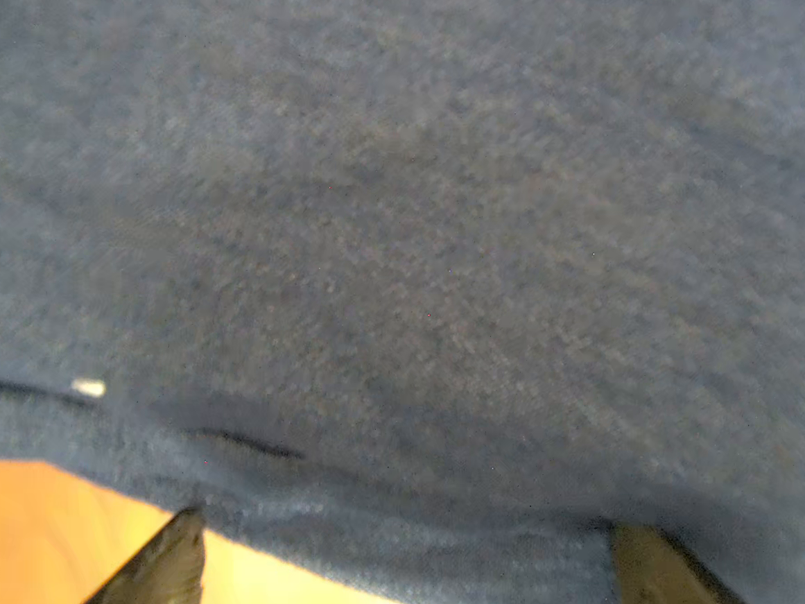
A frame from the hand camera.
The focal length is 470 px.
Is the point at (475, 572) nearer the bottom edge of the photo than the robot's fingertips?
yes
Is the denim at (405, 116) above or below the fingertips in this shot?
above
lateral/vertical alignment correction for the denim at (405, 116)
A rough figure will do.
left 0 inches, then up 3 inches
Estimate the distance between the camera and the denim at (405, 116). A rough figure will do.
~3 inches
